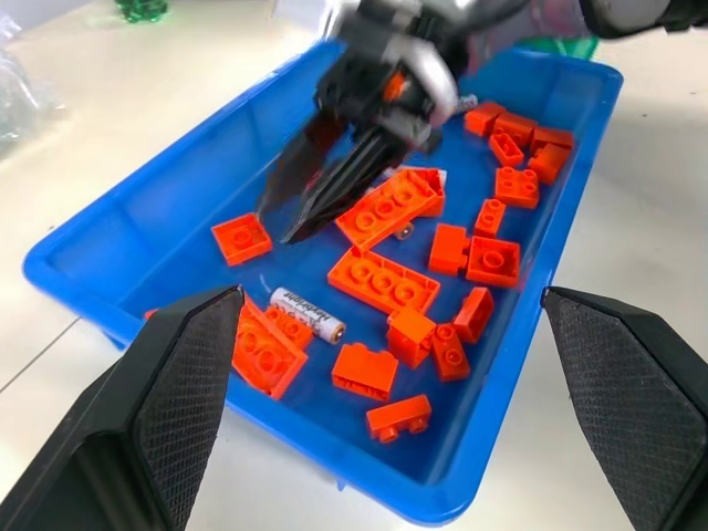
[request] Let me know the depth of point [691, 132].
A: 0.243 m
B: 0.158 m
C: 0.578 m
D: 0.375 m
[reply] D
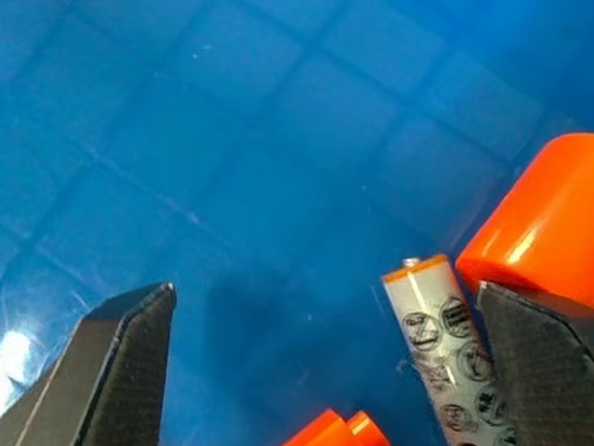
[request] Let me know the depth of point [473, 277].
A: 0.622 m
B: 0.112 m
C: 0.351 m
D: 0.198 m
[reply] B
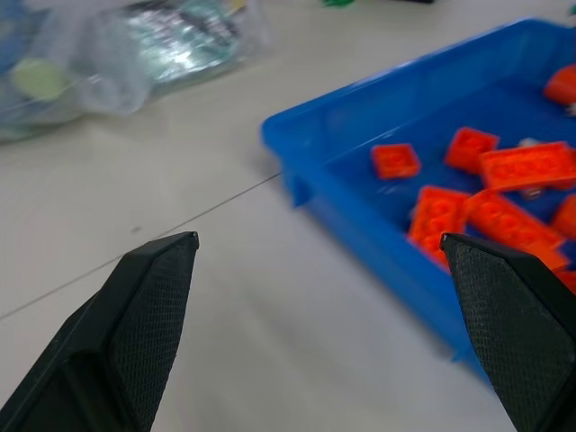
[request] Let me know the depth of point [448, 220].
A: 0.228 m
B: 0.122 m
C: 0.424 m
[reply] A
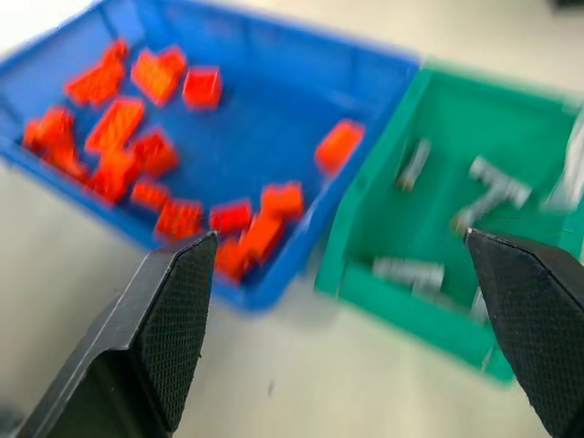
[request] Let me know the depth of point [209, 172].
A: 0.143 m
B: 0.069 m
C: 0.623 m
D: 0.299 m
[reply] D
